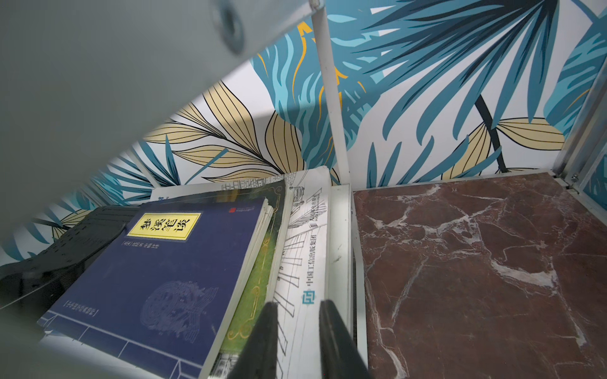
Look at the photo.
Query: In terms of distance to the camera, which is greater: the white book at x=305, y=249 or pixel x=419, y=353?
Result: pixel x=419, y=353
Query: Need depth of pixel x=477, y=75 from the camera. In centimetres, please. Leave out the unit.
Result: 35.8
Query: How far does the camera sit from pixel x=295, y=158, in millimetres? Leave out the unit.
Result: 509
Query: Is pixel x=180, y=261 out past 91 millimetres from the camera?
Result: yes
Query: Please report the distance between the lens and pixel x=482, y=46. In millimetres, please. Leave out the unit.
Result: 334
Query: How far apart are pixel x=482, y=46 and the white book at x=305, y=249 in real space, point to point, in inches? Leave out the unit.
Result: 16.2
